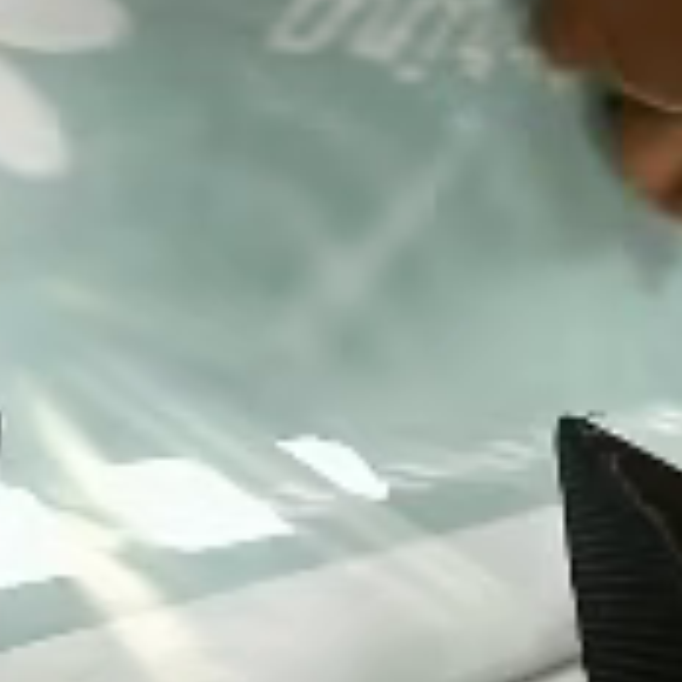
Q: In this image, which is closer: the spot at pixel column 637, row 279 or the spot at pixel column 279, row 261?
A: The spot at pixel column 279, row 261
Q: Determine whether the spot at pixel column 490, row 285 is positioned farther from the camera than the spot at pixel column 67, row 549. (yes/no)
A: Yes
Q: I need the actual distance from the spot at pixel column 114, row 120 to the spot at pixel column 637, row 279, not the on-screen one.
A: 17.0cm
